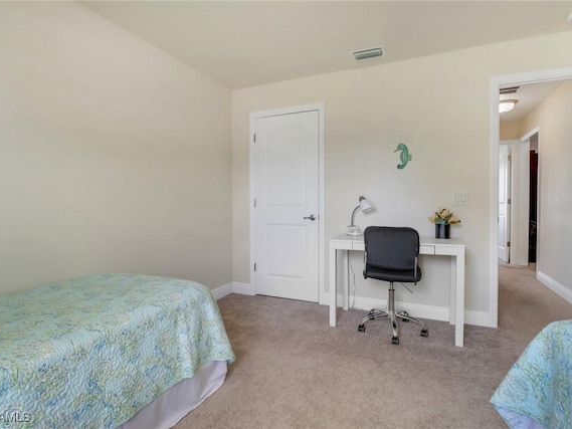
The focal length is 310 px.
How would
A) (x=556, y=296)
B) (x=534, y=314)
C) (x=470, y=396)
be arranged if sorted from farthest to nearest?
1. (x=556, y=296)
2. (x=534, y=314)
3. (x=470, y=396)

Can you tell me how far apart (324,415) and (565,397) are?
1009 mm

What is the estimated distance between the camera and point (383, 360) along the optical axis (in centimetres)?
212

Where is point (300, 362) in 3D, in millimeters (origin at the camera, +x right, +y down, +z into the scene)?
(95, 1005, 2087)

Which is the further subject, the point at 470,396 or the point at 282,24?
the point at 282,24

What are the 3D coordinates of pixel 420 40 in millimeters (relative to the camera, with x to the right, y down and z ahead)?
(1096, -1417, 2511)

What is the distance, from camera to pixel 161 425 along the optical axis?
144cm

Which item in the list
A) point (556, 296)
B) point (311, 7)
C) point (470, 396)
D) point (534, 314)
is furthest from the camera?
point (556, 296)

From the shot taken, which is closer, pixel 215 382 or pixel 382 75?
pixel 215 382

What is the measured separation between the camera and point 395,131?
2934mm

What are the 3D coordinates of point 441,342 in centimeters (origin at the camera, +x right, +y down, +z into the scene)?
(120, 99, 239)

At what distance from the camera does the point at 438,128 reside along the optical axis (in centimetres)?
279

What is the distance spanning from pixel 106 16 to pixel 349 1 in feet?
5.56

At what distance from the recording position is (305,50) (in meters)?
2.67

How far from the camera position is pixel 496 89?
2.61m

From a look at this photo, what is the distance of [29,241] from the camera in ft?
5.81

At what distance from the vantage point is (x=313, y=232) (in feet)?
10.9

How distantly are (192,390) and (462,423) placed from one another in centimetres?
136

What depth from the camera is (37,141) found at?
1798mm

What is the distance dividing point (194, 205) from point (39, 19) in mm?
1735

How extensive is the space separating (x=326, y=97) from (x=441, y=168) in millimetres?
1333

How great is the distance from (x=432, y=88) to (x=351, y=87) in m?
0.75

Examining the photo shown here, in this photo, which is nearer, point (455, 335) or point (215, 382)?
point (215, 382)
